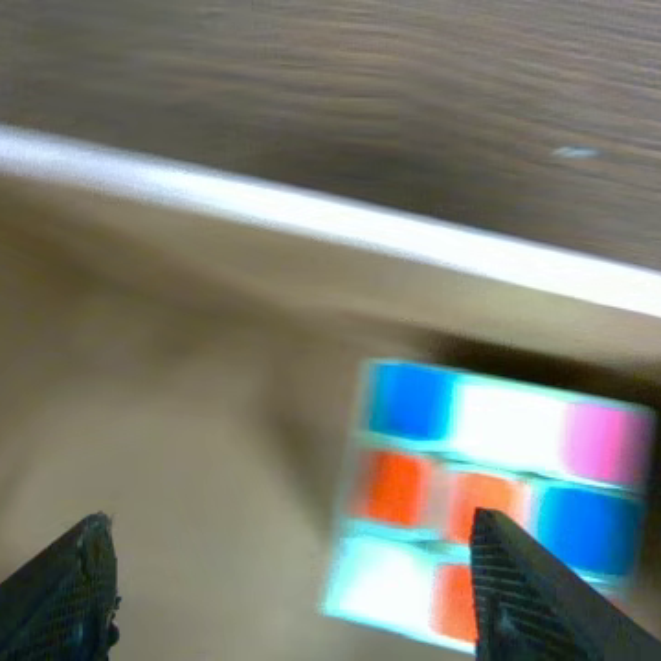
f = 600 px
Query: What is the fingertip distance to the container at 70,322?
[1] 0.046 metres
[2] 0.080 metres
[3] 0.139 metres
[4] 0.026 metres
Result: [3]
